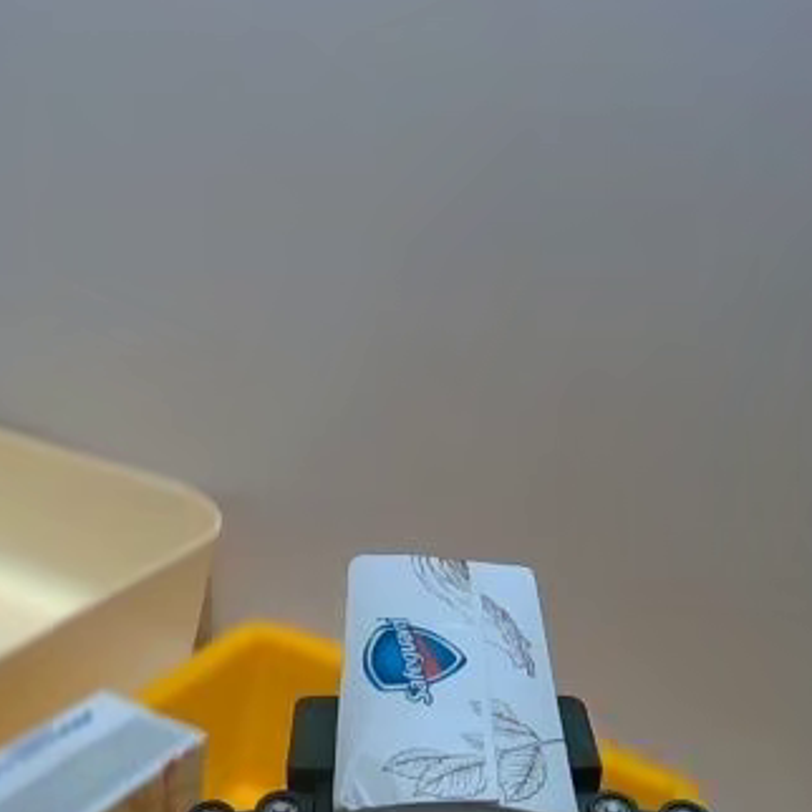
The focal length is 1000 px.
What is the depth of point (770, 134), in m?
0.347
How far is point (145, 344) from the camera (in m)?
0.482
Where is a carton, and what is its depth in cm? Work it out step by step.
Position in the image: (457, 808)
Edges: (338, 748), (562, 757)
Size in the image = √((562 − 338)² + (757 − 748)²) = 224 px
True size ≈ 3.3 cm
Distance = focal length × true size ÷ size in the image = 1000 × 3.3 ÷ 224 = 14.7 cm
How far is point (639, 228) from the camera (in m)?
0.373
